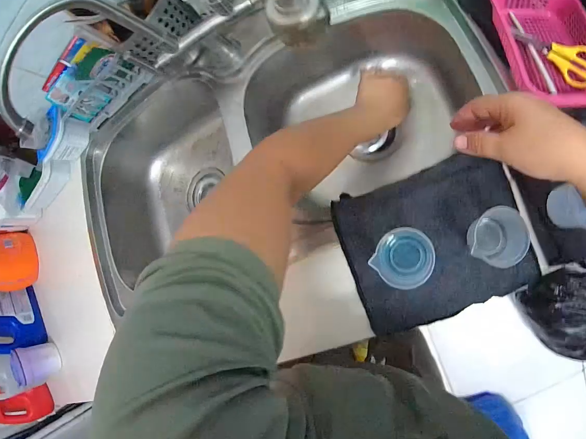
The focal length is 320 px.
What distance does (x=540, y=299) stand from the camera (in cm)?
72.4

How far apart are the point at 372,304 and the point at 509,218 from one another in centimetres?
17.3

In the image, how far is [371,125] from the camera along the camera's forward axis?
0.38m

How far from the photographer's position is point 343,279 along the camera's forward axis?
347 mm

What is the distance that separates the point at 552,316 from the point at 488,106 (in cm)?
89.4

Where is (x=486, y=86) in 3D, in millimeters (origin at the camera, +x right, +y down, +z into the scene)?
(227, -176, 320)

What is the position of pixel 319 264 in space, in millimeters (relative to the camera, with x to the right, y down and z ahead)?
(30, 50, 356)

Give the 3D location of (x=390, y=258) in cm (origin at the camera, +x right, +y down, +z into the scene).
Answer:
(8.6, 3.5, 27.1)

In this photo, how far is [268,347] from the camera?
0.577 feet

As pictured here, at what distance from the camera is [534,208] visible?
273 mm

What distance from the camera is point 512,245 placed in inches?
9.19

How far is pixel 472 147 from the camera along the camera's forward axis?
0.704 feet

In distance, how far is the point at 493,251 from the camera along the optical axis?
0.780ft

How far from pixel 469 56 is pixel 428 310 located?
32.9 cm

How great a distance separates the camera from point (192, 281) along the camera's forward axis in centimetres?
16.5
